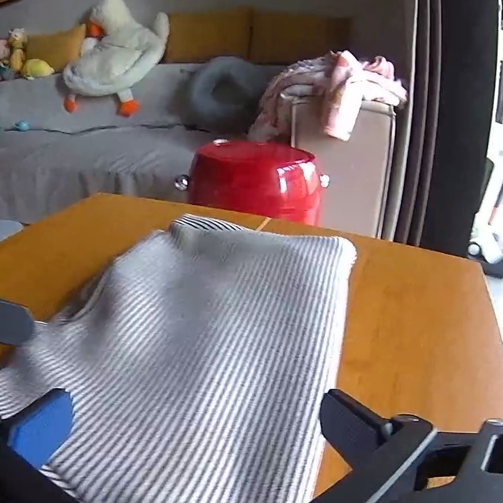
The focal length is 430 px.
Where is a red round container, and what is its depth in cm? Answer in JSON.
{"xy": [266, 179], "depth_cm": 71.3}
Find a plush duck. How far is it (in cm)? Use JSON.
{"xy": [120, 50], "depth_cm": 167.0}
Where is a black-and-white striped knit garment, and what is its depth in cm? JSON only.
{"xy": [196, 361], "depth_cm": 24.2}
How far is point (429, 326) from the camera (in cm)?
32.3
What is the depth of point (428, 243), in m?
1.383
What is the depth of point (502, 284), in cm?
150.3
